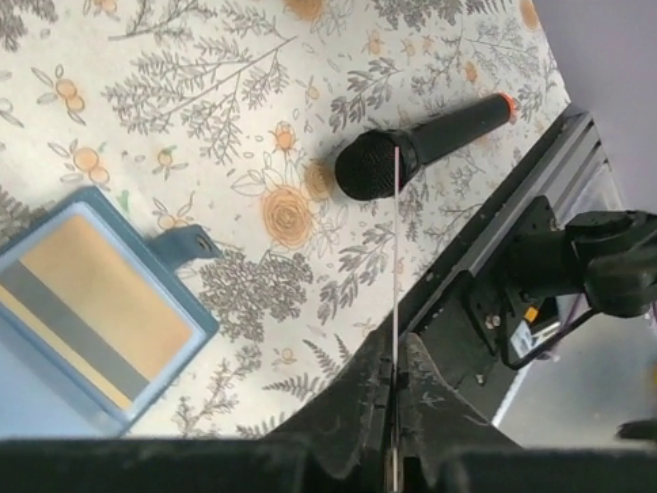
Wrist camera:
### What depth would a depth sensor at the camera report for the tan-gold credit card at pixel [73, 291]?
1: 27.6cm
2: 38.8cm
3: 19.7cm
4: 14.0cm
1

### What depth would a depth sensor at the camera report for the small blue card holder at pixel [41, 353]?
1: 26.2cm
2: 57.6cm
3: 126.5cm
1

### What depth would a depth sensor at the camera report for the black microphone at pixel [364, 163]?
1: 82.9cm
2: 39.9cm
3: 19.2cm
2

### Any idea how wide the tan-gold credit card at pixel [73, 291] is?
1: 5.4cm
2: 2.9cm
3: 10.2cm
1

